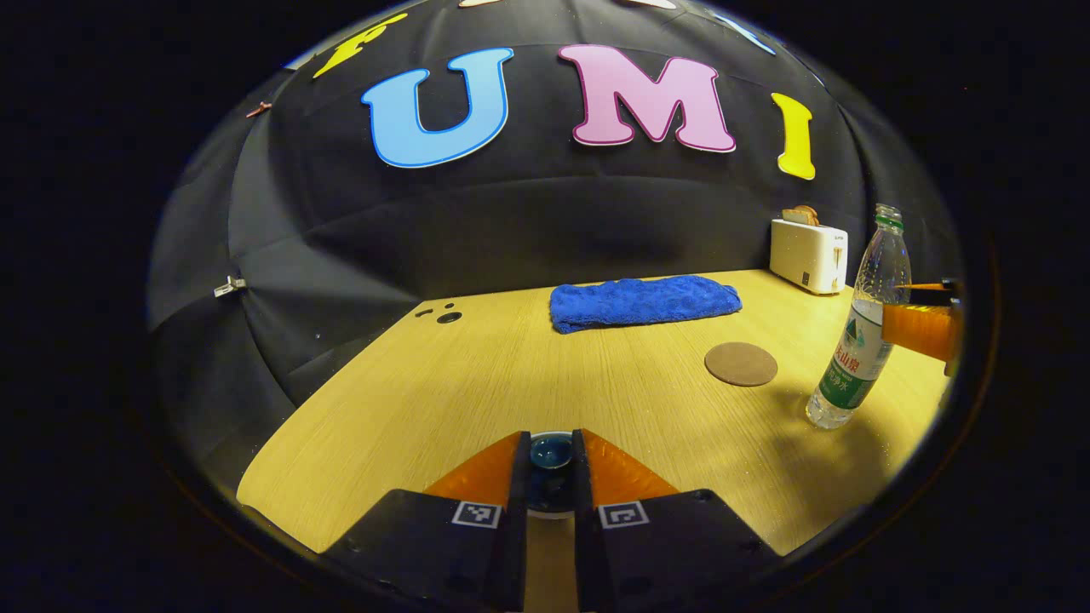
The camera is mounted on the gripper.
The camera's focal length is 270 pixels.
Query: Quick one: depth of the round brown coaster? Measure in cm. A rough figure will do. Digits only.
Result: 26
